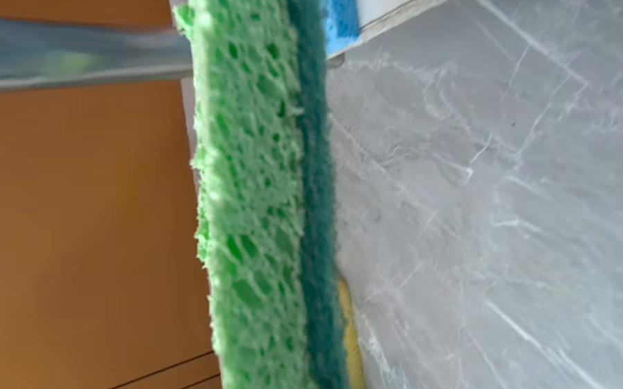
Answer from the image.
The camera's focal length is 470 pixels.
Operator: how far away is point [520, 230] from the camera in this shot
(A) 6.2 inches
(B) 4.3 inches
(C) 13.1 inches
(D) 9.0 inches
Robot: D
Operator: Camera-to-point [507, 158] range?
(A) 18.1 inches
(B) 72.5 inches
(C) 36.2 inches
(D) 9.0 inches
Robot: D
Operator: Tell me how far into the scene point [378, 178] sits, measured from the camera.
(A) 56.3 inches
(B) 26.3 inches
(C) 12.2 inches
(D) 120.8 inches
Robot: C
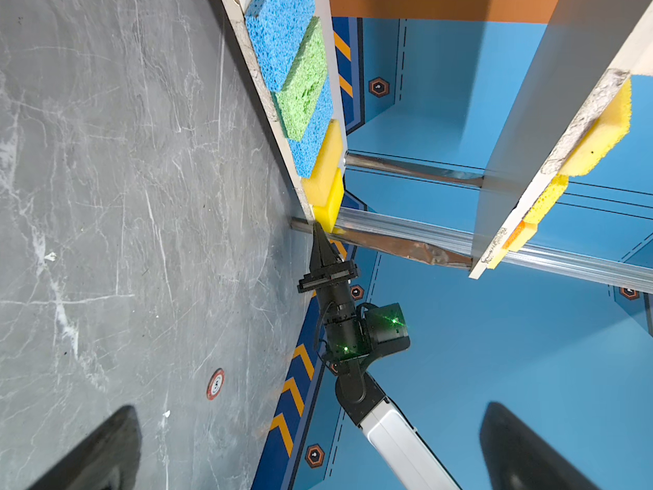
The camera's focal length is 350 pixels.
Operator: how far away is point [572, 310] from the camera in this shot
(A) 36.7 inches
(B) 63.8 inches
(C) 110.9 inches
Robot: A
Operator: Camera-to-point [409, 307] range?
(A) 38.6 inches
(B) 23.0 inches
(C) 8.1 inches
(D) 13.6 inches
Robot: A
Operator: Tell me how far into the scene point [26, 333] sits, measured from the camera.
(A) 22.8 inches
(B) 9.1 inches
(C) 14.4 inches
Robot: B
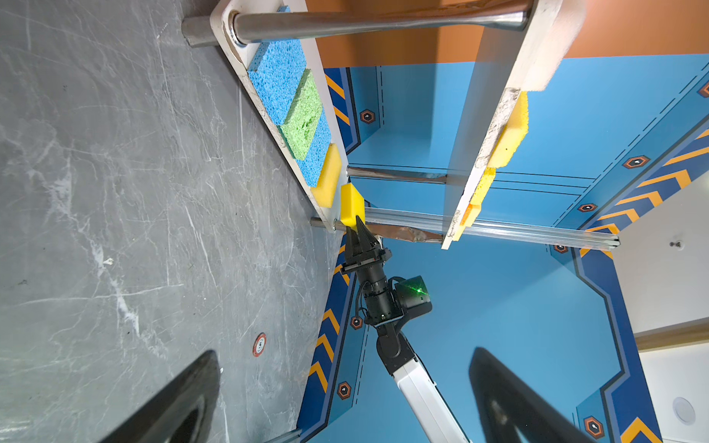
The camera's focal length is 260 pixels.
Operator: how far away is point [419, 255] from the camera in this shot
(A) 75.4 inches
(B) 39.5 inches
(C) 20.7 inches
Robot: B
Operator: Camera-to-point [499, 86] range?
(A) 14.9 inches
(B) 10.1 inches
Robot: B
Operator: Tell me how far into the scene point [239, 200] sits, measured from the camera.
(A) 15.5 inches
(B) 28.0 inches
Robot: A
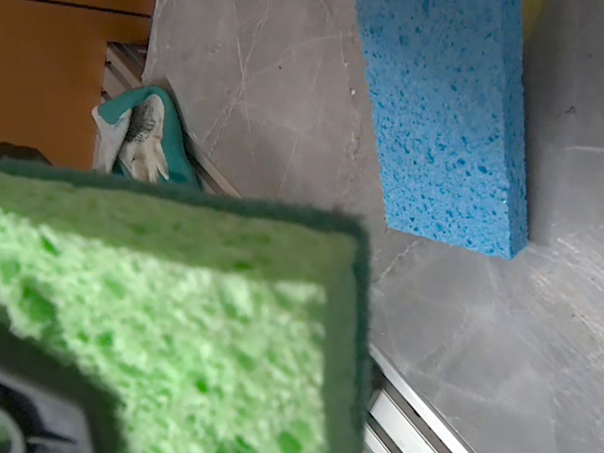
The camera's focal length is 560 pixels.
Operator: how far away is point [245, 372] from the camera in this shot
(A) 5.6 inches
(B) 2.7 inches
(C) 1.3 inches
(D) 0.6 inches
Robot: B
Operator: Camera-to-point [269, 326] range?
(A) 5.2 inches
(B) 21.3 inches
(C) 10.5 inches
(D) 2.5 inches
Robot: D
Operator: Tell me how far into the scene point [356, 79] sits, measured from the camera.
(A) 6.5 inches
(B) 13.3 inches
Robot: B
